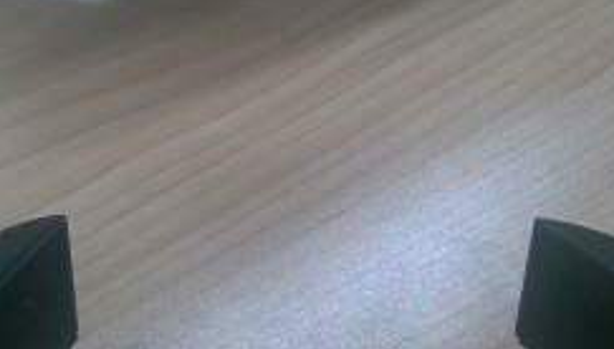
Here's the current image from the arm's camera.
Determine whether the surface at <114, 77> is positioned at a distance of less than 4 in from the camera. no
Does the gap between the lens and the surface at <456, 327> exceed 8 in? no
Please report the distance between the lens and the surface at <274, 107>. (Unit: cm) 14.6 cm
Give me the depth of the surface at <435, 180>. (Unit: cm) 13.3 cm
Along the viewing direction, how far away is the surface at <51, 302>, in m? 0.079 m
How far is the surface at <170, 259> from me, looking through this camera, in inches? 4.6 in
